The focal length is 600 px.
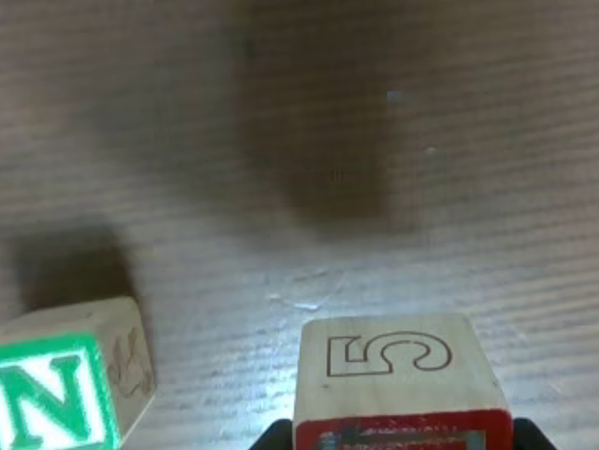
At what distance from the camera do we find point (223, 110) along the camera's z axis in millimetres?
158

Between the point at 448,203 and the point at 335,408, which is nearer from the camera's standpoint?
the point at 335,408

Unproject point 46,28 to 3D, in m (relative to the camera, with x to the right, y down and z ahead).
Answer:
(-0.061, -0.048, 0.158)

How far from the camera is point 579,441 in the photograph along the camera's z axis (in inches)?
6.48

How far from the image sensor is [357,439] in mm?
78

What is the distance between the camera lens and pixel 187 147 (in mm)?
160

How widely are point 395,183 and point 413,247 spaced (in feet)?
0.06

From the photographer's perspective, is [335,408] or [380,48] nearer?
[335,408]

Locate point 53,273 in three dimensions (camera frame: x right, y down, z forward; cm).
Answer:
(-6.3, 1.3, 16.6)

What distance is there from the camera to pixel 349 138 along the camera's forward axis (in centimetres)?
15.7

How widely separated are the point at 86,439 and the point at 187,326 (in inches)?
1.49

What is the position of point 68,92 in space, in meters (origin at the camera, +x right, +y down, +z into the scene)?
(-0.057, -0.033, 0.160)

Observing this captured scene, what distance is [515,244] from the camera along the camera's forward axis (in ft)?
0.52

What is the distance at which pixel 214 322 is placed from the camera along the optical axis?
16.5 cm

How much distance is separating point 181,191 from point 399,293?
0.209ft

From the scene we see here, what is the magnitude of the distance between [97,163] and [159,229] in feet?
0.07

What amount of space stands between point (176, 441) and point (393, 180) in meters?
0.09

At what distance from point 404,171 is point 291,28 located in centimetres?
4.6

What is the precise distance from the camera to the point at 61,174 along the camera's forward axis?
162 millimetres

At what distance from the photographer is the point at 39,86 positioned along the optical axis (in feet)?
0.52

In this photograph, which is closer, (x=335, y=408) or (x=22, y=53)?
(x=335, y=408)
